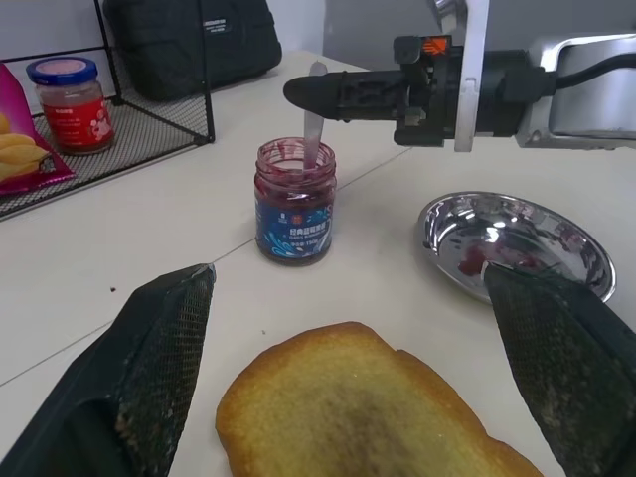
Input: Say which is more distant from the camera: the spot at 310,227 or the spot at 407,367.
Output: the spot at 310,227
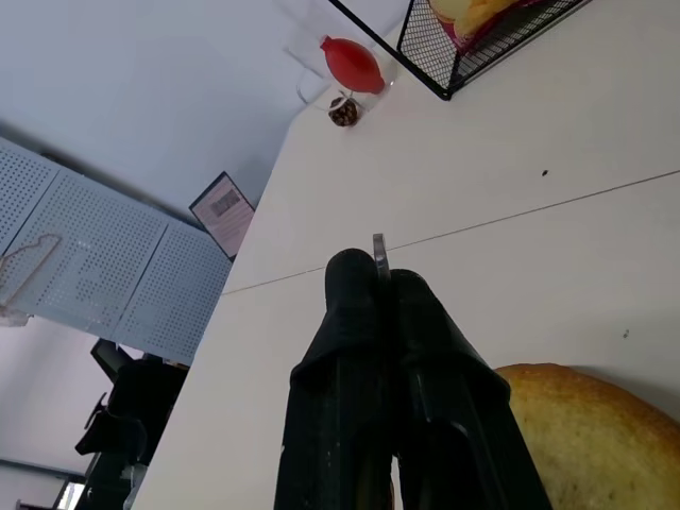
Input: Say which is more distant from the camera: the spot at 446,322 or the spot at 553,152.
Output: the spot at 553,152
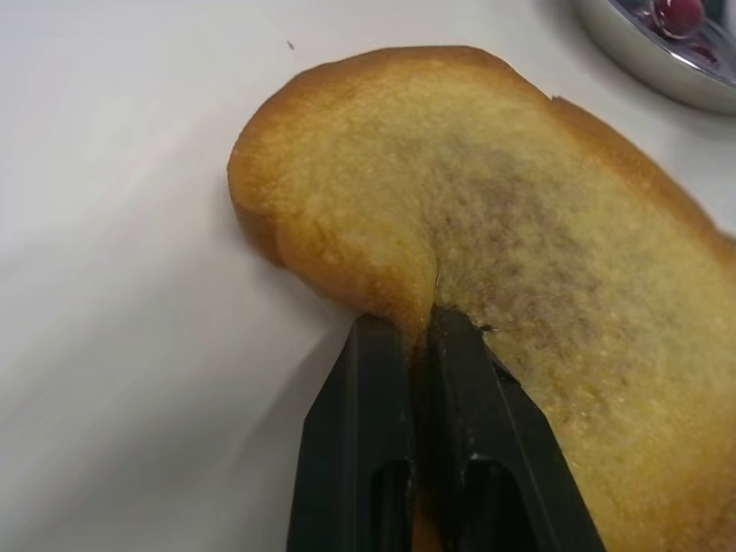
Input: Say which is more distant from the camera: the spot at 575,182 or the spot at 657,501.
Output: the spot at 575,182
